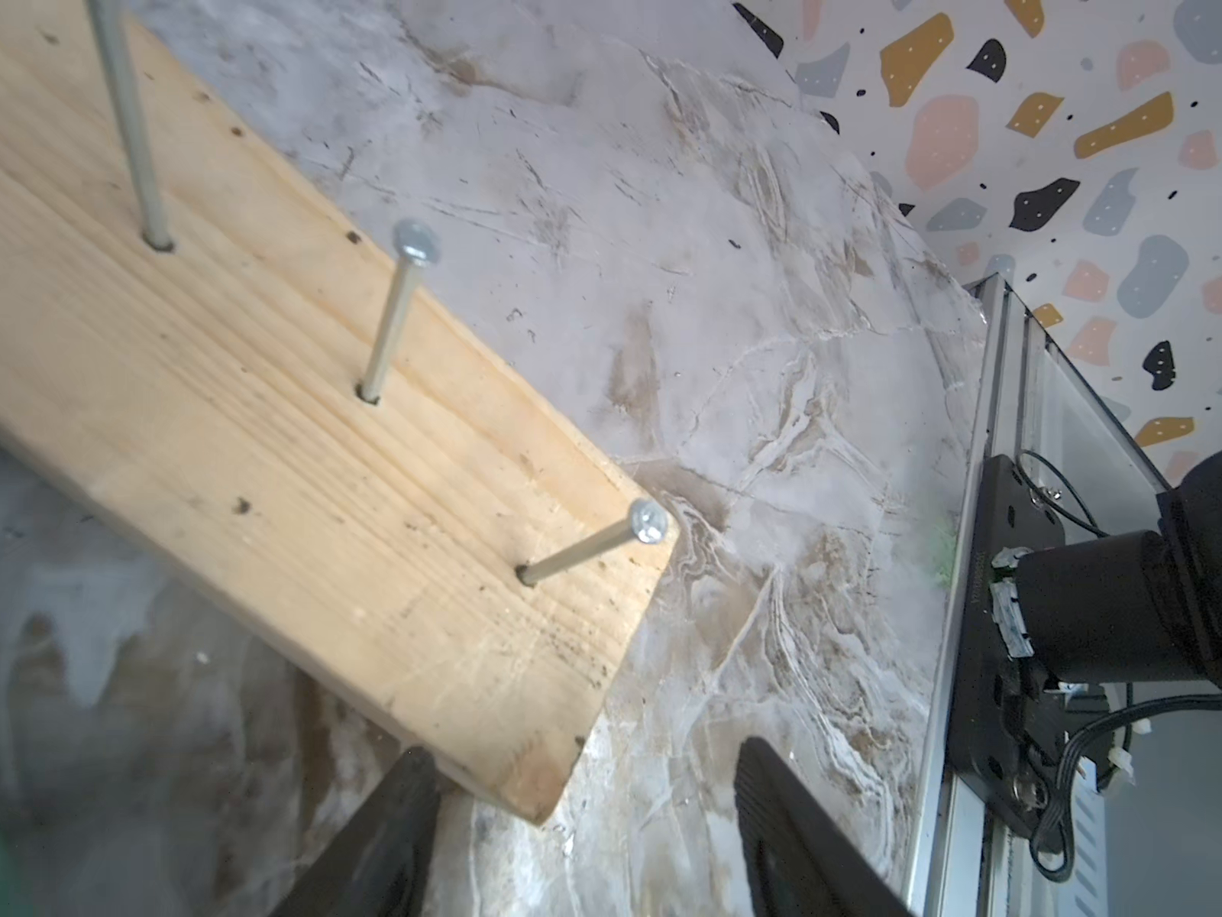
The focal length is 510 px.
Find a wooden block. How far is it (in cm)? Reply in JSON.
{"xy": [154, 374], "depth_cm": 9.7}
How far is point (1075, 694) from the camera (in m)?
0.260
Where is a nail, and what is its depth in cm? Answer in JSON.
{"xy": [419, 256], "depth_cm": 7.8}
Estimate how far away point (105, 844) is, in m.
0.100
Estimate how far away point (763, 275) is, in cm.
27.5
